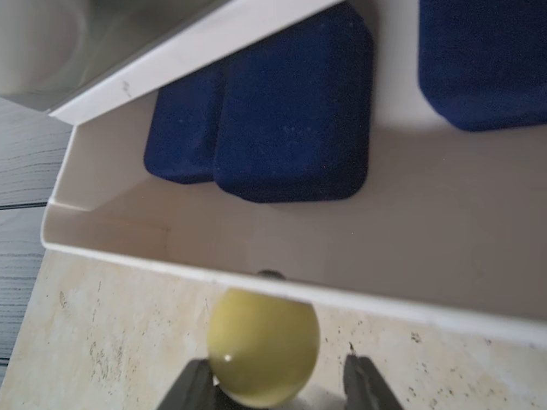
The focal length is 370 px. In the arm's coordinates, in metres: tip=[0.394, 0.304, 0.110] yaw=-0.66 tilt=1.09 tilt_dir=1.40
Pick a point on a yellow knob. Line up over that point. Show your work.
Yellow knob: at (262, 353)
Going straight down, the gripper lands at: (282, 361)
Offset right in the picture ≈ 0.008 m, after correcting for the viewing angle (in raw pixels, the point is left of the landing spot)
Offset up in the picture ≈ 0.003 m
Picture right, in the arm's axes = (cos(yaw), sin(yaw)) = (cos(-0.66), sin(-0.66)) = (0.790, -0.613)
Picture up, in the arm's axes = (-sin(yaw), cos(yaw)) = (0.613, 0.790)
Move = offset right · picture right + offset up · picture up = 0.008 · (0.790, -0.613) + 0.003 · (0.613, 0.790) = (0.008, -0.003) m
Goal = tip + move = (0.394, 0.304) + (0.008, -0.003) = (0.402, 0.301) m
Distance to move = √(0.008² + (-0.003)²) = 0.009 m
Lined up before moving (within 0.02 m)? 0.009 < 0.02, so yes
